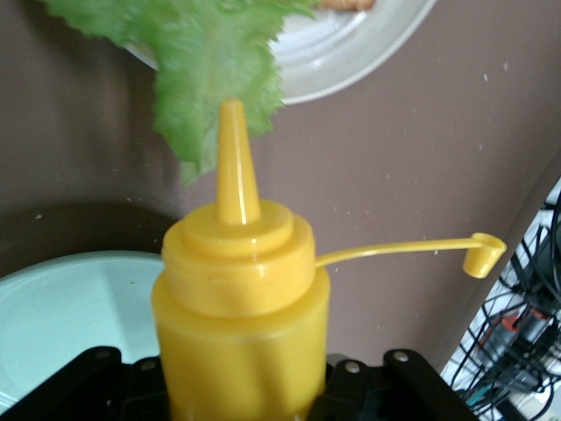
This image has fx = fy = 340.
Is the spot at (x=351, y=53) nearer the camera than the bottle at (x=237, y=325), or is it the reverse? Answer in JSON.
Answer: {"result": "bottle"}
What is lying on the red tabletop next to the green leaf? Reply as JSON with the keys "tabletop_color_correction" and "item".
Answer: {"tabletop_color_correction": "the tabletop is brown, not red", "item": "a white plate"}
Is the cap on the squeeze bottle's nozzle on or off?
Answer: The cap is off the nozzle and hangs out to the side on its strap.
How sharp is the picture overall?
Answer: The picture is a bit soft and grainy, but the main objects are still easy to make out.
